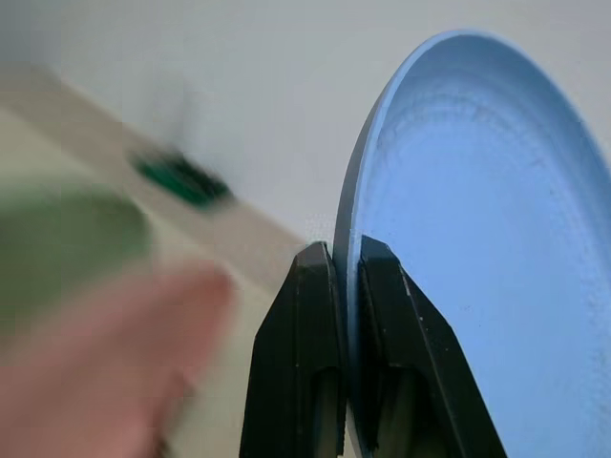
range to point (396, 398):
2.4 inches
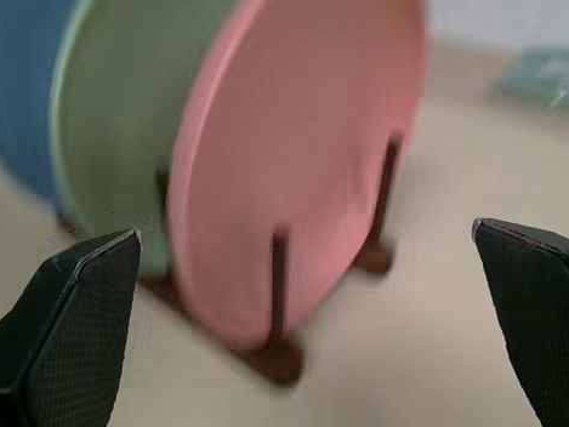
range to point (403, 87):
11.0 inches
